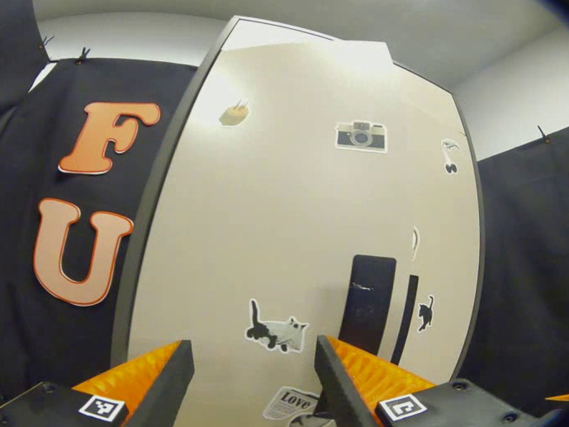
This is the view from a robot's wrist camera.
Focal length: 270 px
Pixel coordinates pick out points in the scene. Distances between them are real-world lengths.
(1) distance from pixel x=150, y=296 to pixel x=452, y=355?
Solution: 44.7 centimeters
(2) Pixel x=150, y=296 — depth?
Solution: 22.1 centimeters
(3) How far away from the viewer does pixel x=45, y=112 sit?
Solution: 55.5 centimeters
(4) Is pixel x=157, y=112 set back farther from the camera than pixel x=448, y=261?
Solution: Yes
